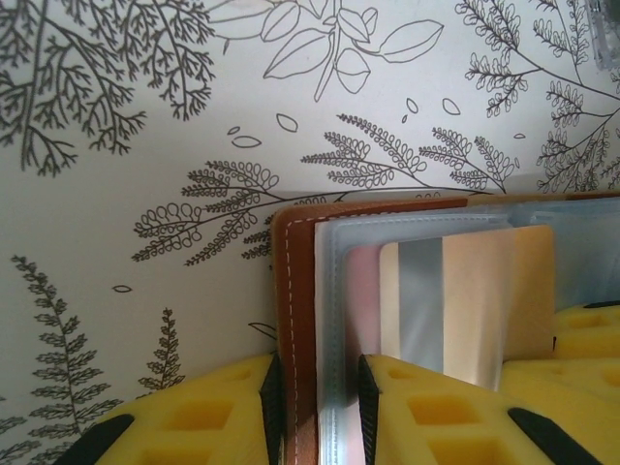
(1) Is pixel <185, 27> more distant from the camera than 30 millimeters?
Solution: Yes.
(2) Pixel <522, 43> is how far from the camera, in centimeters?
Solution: About 10.9 centimeters.
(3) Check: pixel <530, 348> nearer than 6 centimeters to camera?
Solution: No.
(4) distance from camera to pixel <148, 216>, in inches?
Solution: About 3.0 inches.
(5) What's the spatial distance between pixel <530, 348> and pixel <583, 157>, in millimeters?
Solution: About 70 millimeters.
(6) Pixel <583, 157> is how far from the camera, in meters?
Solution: About 0.130 meters.
